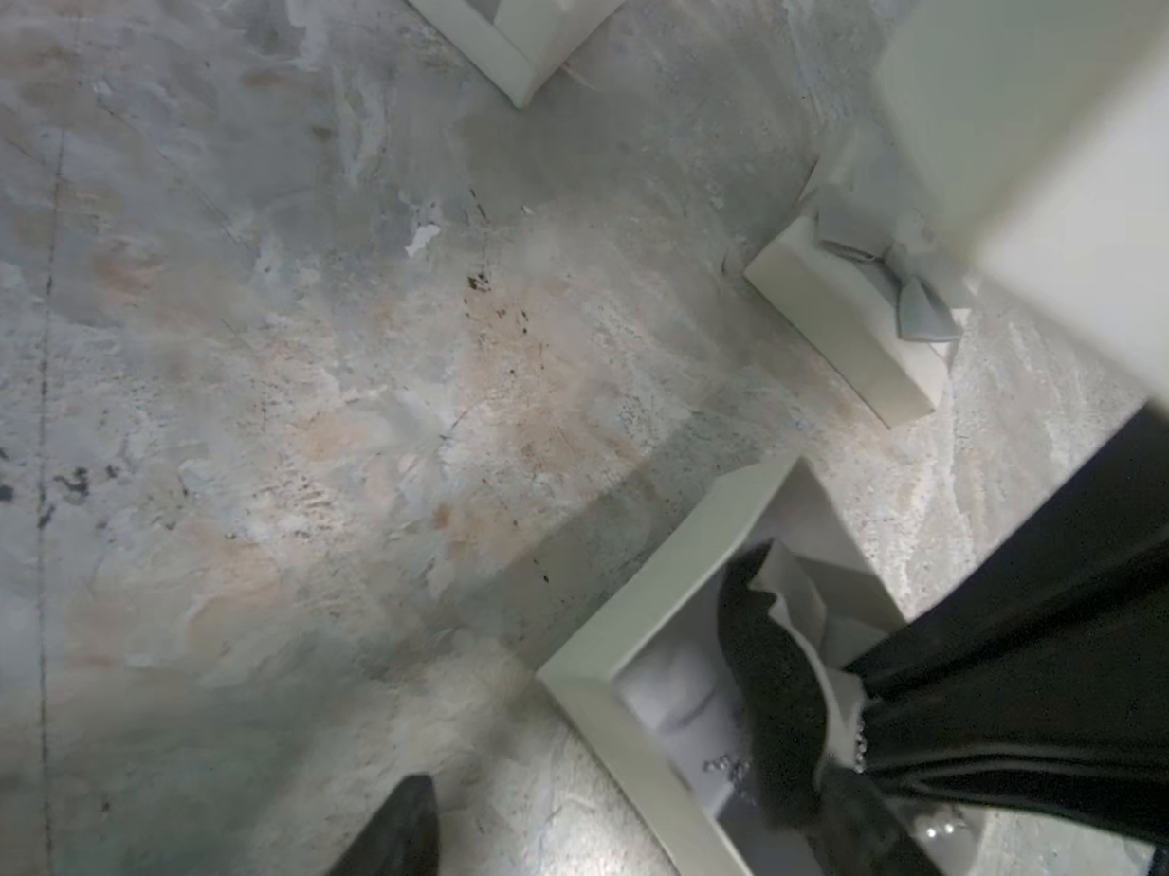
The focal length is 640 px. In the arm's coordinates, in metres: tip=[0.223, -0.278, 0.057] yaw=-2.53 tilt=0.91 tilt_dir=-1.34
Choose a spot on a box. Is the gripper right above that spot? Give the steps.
Box: pixel (517, 1)
Going straight down, the gripper lands at: (525, 757)
Error right in the picture ≈ -0.021 m
Error up in the picture ≈ 0.165 m
Picture right, in the arm's axes = (cos(yaw), sin(yaw)) = (cos(-2.53), sin(-2.53)) = (-0.819, -0.574)
Picture up, in the arm's axes = (-sin(yaw), cos(yaw)) = (0.574, -0.819)
Move = error right × picture right + error up × picture up = -0.021 × (-0.819, -0.574) + 0.165 × (0.574, -0.819) = (0.112, -0.123) m
New position = tip + move = (0.223, -0.278) + (0.112, -0.123) = (0.335, -0.401) m
Length of the move = √(0.112² + (-0.123)²) = 0.166 m
Lined up (within 0.02 m)? 0.166 ≥ 0.02, so no
